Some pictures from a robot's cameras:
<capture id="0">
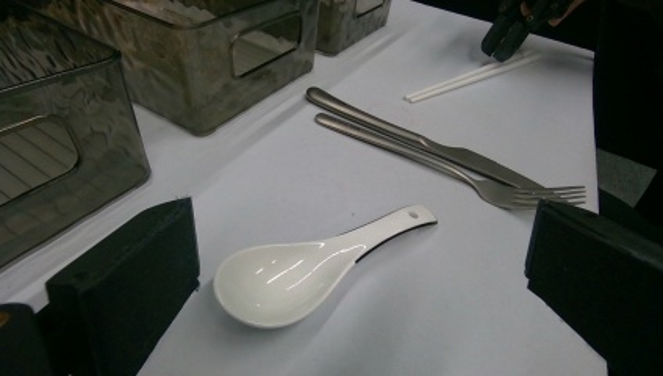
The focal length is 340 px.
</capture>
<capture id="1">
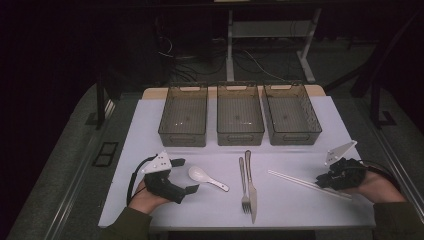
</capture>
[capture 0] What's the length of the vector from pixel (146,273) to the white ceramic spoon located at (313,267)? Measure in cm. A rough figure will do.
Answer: Around 12 cm.
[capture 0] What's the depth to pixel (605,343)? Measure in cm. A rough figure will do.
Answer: Around 7 cm.
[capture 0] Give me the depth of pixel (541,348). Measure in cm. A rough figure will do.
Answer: Around 17 cm.
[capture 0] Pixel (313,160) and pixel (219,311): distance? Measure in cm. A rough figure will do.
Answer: Around 12 cm.
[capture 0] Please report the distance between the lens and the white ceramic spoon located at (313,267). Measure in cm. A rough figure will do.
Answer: Around 18 cm.
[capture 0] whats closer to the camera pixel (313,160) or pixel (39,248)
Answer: Pixel (39,248).
